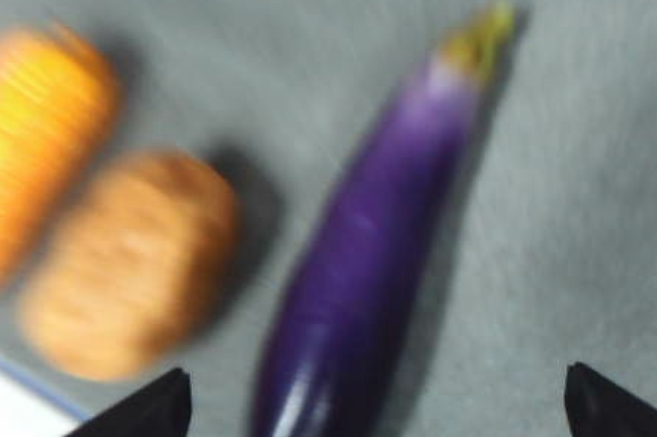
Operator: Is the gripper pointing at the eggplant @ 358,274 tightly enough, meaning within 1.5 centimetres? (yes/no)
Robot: No
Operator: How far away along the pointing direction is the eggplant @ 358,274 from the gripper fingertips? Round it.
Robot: 11 centimetres
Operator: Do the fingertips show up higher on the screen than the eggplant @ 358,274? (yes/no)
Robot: No
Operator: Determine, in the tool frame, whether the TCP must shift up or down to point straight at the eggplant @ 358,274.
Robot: Down
